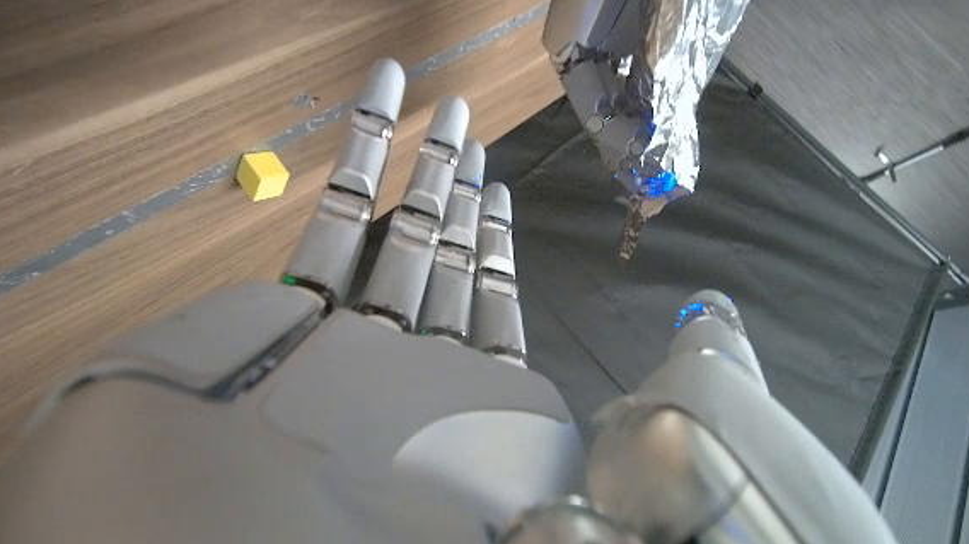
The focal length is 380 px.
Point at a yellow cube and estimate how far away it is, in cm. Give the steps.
Pixel: (263, 176)
Opposite edges: (242, 189), (280, 161)
Apparent size = sqrt((280 - 242)**2 + (189 - 161)**2) = 47 px
Physical size ~ 3.7 cm
Depth = focal length * physical size / apparent size = 380 * 3.7 / 47 = 29.9 cm
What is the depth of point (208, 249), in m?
0.360
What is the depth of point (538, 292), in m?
0.640
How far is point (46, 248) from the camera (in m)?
0.245
